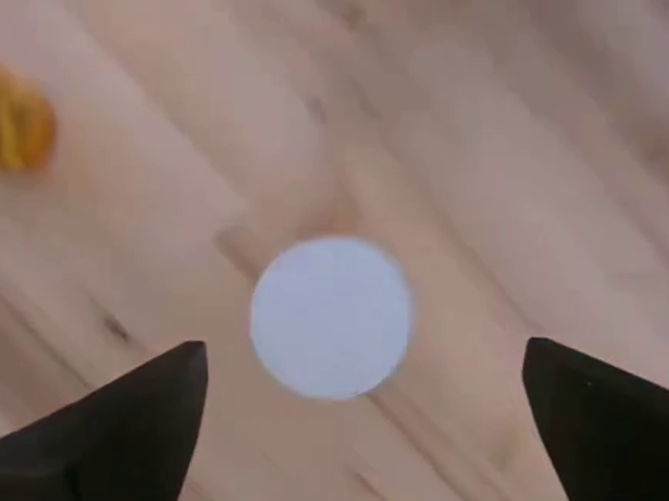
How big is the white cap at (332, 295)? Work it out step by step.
Actual size ≈ 4.6 cm
Edge pixels: (332, 236), (332, 400)
Size in the image = 400 - 236 = 164 px
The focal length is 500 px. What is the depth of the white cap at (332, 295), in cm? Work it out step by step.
Distance from the camera = focal length × actual size / size in the image = 500 × 4.6 / 164 = 14.0 cm
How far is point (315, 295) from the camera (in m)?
0.138
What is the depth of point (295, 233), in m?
0.198
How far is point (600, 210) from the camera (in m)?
0.205
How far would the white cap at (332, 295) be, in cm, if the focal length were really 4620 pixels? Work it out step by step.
Distance from the camera = focal length × actual size / size in the image = 4620 × 4.6 / 164 = 129.6 cm
